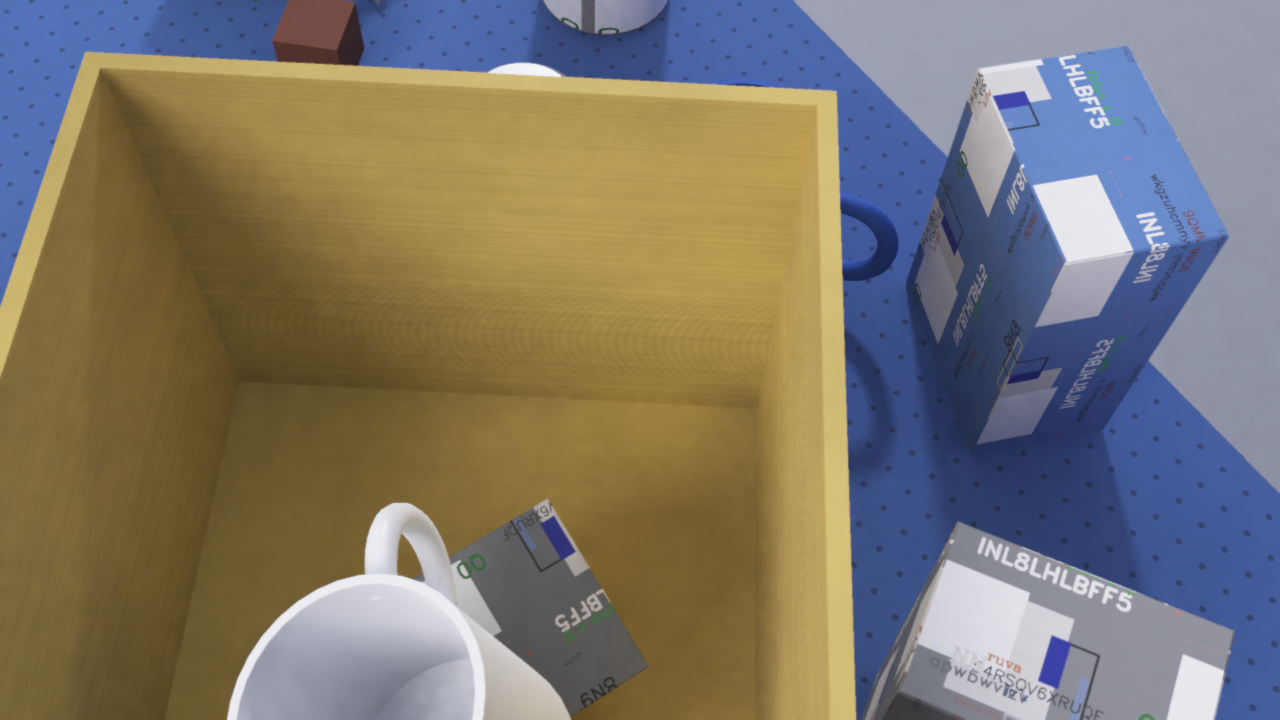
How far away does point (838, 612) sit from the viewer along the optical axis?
38.9cm

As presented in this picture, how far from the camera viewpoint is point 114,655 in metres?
0.526

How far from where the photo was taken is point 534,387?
662 millimetres

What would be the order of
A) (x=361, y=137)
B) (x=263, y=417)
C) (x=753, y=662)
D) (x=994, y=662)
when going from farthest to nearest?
(x=263, y=417), (x=753, y=662), (x=361, y=137), (x=994, y=662)

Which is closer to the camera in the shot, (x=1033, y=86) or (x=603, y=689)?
(x=603, y=689)

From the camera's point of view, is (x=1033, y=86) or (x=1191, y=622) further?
(x=1033, y=86)

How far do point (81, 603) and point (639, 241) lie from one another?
244 millimetres

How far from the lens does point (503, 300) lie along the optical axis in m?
0.598

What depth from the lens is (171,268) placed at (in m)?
0.566

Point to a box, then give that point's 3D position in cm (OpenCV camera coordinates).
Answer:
[1057, 247], at (15.7, -4.2, 53.1)

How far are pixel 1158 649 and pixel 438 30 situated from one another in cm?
52.2

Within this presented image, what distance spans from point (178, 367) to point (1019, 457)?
1.247 ft

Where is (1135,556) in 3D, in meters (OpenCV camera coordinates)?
(0.225, 0.089, 0.639)

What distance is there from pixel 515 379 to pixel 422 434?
5.1 cm

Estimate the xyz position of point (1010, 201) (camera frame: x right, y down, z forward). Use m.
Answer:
(0.149, -0.064, 0.566)

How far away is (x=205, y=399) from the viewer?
2.032 ft

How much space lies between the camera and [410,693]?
492mm

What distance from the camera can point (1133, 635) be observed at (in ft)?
1.479
